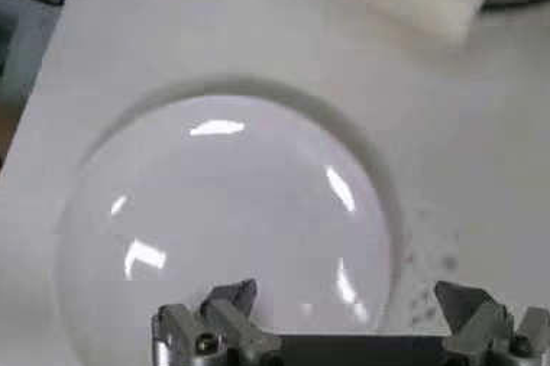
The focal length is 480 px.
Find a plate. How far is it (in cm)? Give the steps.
Position in the image: (225, 196)
Endpoints: (57, 302), (369, 178)
Span in the image = √((369 − 57)² + (302 − 178)²) = 336 px
True span ≈ 30.9 cm
Depth = focal length × true span / span in the image = 480 × 30.9 / 336 = 44.1 cm
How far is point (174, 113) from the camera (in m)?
0.438
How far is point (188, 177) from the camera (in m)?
0.455
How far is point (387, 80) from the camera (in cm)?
48.4
